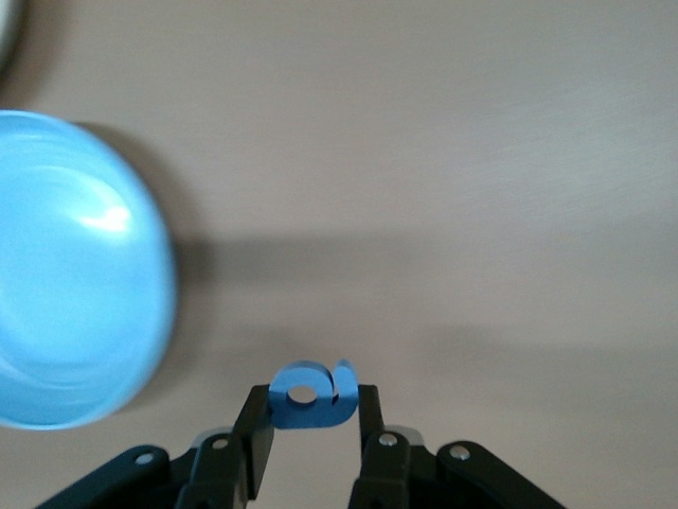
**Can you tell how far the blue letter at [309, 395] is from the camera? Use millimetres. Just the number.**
161

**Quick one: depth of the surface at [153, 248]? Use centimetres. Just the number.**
24.8

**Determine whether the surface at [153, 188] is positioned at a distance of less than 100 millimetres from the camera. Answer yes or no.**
No

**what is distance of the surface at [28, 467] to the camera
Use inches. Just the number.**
11.4

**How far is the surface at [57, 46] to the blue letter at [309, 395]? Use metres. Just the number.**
0.265

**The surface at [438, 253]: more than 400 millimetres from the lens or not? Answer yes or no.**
No

